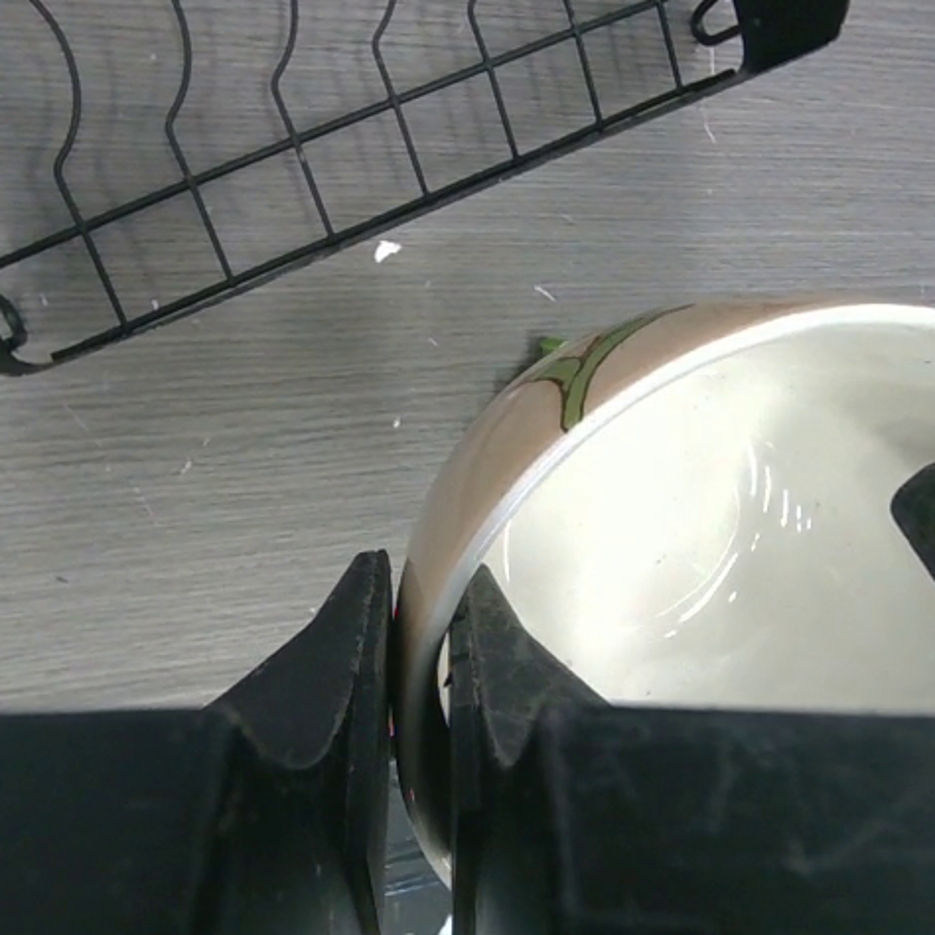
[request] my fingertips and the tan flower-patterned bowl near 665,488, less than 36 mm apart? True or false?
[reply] False.
